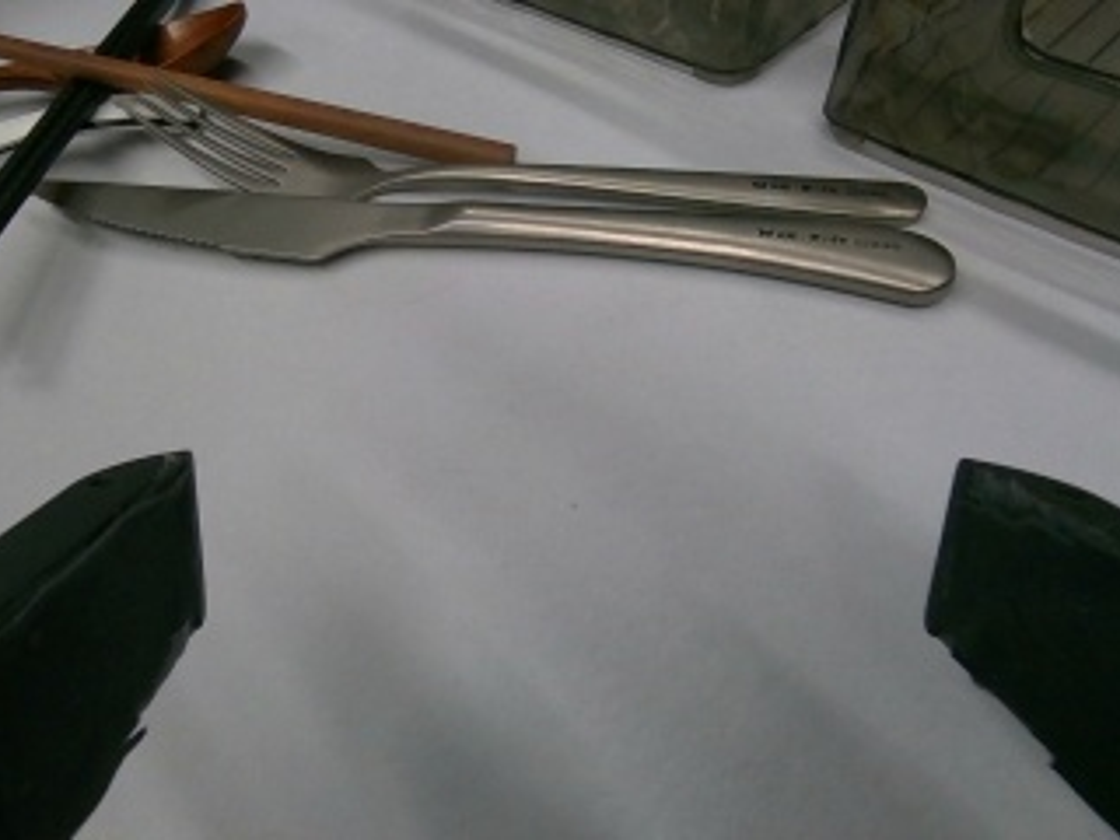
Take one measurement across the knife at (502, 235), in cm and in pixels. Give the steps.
Physical size ≈ 21.5 cm
Edges: (56, 203), (953, 268)
Size in pixels = √((953 − 56)² + (268 − 203)²) = 899 px
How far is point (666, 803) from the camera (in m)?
0.106
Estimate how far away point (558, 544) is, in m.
0.131
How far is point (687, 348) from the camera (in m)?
0.153
